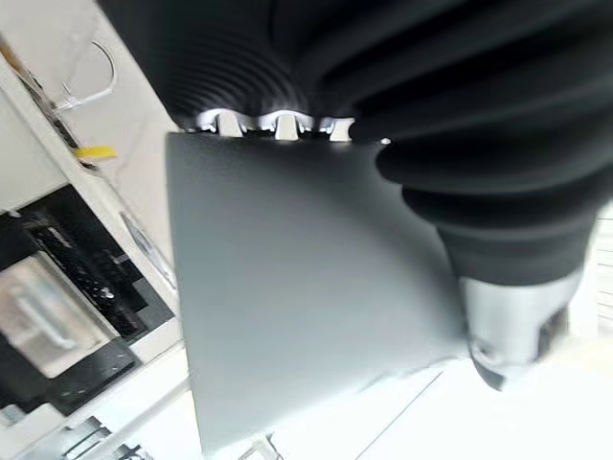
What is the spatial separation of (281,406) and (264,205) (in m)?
0.052

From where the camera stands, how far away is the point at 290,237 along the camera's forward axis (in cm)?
8.0

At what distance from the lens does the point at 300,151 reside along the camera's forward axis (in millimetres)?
90

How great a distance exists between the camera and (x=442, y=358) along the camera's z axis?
0.286 ft

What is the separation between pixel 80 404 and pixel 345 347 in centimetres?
109.0

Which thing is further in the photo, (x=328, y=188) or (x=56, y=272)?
(x=56, y=272)

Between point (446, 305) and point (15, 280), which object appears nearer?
point (446, 305)

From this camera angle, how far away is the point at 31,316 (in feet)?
2.443

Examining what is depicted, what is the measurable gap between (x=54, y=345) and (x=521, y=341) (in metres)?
1.041

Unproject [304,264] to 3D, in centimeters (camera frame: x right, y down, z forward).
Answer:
(-0.3, 0.5, 7.9)

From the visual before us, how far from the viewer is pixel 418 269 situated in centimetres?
8.6

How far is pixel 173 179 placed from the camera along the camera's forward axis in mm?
77

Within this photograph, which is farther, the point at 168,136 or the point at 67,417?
the point at 67,417

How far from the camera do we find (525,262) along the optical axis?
0.062 meters

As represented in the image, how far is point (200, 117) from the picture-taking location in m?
0.082

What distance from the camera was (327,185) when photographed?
0.282 ft

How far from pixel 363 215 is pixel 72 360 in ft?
3.386

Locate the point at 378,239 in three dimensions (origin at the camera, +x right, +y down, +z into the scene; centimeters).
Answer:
(1.8, -0.2, 8.4)

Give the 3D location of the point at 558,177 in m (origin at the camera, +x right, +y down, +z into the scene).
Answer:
(0.041, -0.012, 0.050)

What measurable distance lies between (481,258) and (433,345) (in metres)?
0.032

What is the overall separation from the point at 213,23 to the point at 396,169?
0.045m
